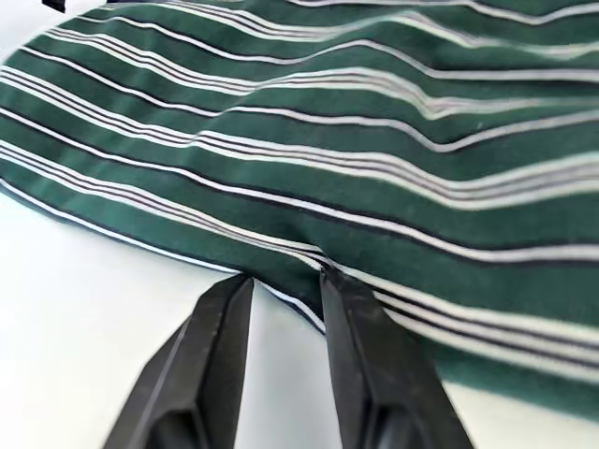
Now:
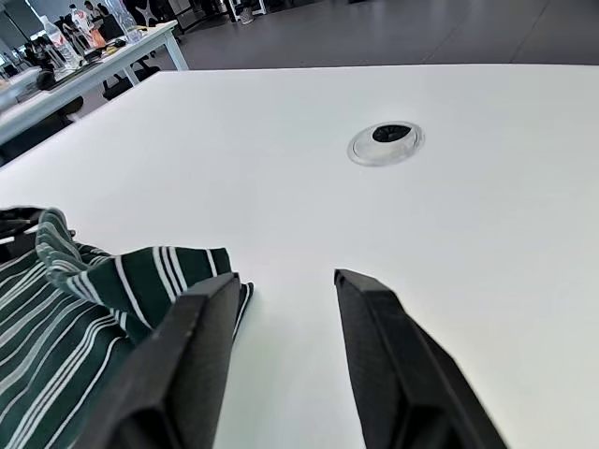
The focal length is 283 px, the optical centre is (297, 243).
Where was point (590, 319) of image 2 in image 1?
out of view
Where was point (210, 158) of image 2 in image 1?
out of view
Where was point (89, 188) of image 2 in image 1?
out of view
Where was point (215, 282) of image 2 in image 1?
on the gripper
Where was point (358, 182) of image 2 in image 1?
out of view
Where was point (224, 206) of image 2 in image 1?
out of view
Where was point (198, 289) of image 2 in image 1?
on the gripper
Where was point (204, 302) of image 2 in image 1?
on the gripper
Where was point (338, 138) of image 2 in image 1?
out of view
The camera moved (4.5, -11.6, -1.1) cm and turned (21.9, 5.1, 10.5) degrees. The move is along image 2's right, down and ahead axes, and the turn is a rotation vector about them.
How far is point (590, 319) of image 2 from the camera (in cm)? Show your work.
Same point in image 1: out of view, so can't triangulate
Depth by eye ≈ 13.8 cm
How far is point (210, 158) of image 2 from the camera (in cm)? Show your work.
Same point in image 1: out of view, so can't triangulate
Depth by eye ≈ 36.4 cm
